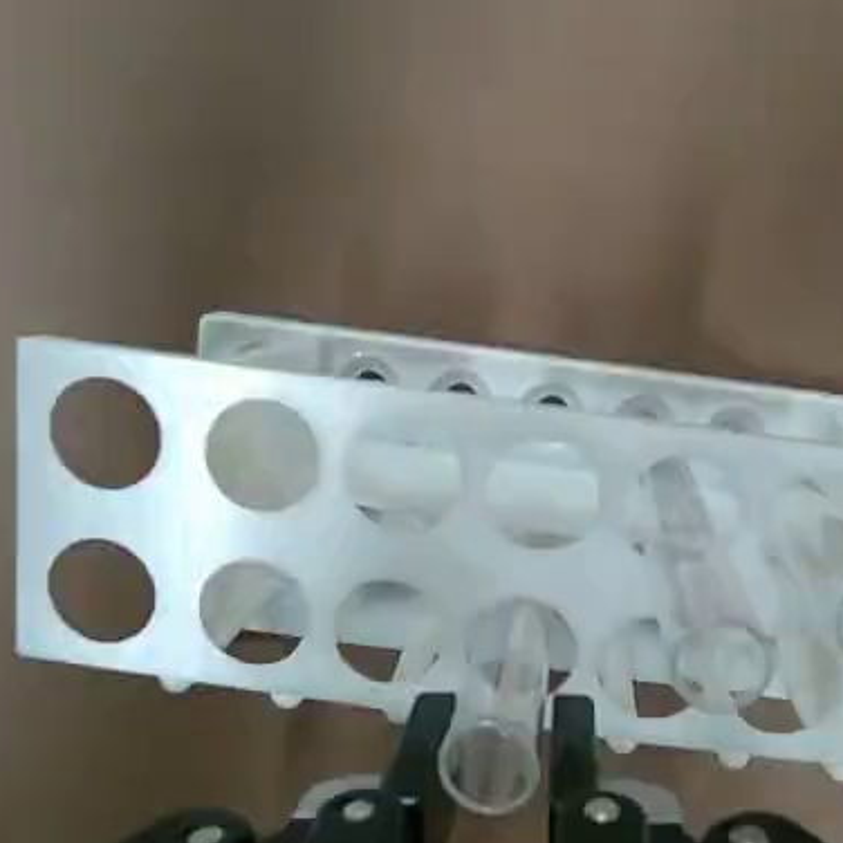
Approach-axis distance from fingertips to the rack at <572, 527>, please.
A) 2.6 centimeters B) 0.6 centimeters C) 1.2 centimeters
A)
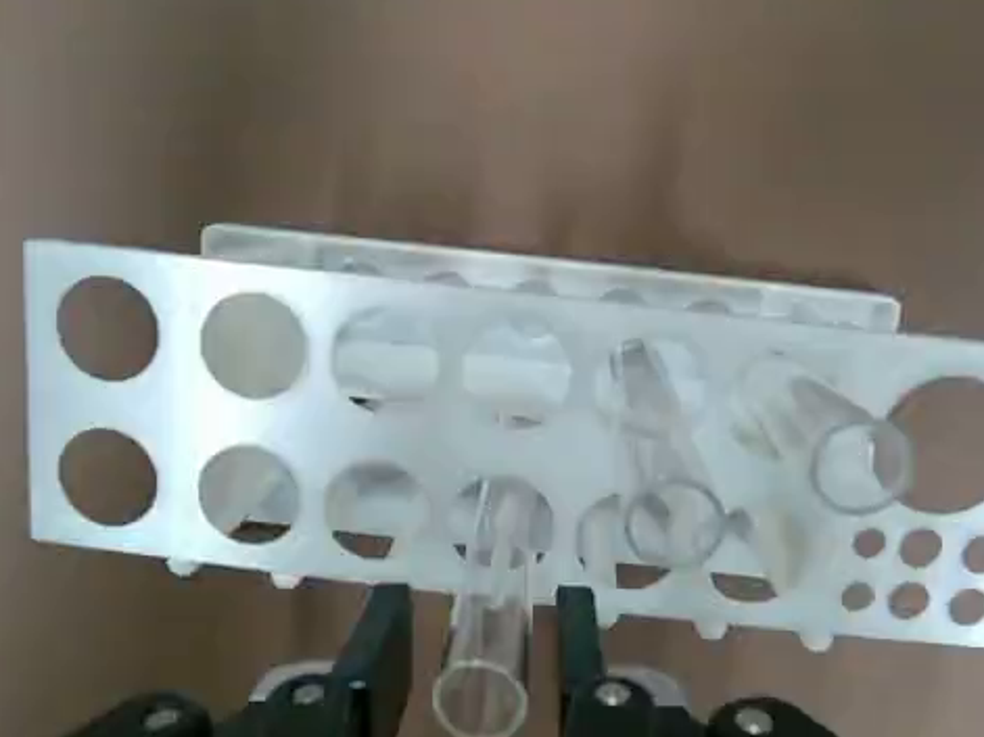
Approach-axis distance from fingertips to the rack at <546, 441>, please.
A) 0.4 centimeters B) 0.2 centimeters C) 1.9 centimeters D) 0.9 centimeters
C)
